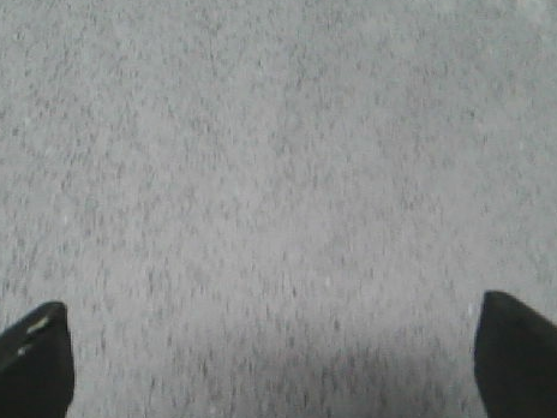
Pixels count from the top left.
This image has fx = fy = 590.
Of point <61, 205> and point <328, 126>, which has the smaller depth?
Point <61, 205>
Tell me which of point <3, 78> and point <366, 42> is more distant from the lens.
Point <366, 42>
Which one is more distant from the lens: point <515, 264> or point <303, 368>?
Point <515, 264>
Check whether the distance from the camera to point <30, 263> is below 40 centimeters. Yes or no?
Yes
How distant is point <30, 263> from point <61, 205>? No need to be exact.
3 centimeters
